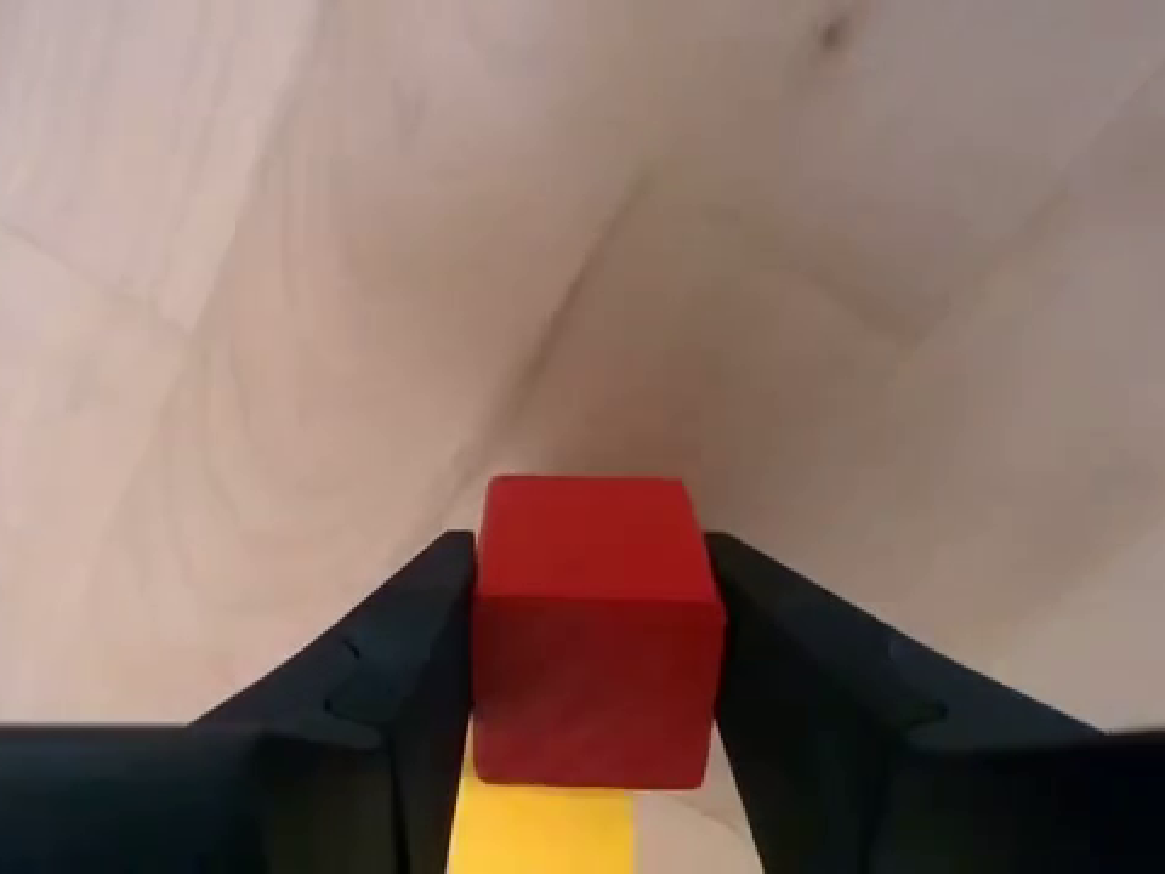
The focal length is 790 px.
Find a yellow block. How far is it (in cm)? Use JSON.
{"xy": [537, 829], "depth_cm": 10.3}
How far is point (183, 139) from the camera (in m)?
0.115
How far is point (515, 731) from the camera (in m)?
0.090
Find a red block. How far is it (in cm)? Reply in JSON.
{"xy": [595, 632], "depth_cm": 8.5}
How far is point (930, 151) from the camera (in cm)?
10.2
